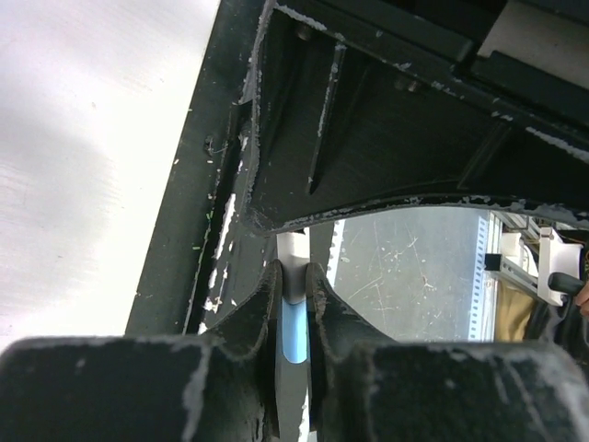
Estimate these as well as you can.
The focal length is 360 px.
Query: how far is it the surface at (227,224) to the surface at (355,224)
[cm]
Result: ~14.7 cm
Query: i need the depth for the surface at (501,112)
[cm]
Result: About 6.3 cm.
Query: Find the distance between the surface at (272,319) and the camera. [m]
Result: It's about 0.089 m away.
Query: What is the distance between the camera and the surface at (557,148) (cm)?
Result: The depth is 6.8 cm.
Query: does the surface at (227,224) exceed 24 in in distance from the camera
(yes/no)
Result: no
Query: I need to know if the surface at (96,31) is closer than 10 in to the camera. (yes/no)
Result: yes
